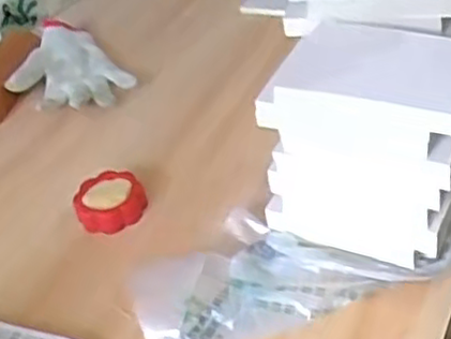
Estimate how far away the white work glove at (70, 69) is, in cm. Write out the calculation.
Edges: (42, 25), (135, 86)
Physical size ≈ 13.7 cm
Apparent size = √((135 − 42)² + (86 − 25)²) = 111 px
Focal length ≈ 730 px
Depth = focal length × physical size ÷ apparent size = 730 × 13.7 ÷ 111 = 90.1 cm
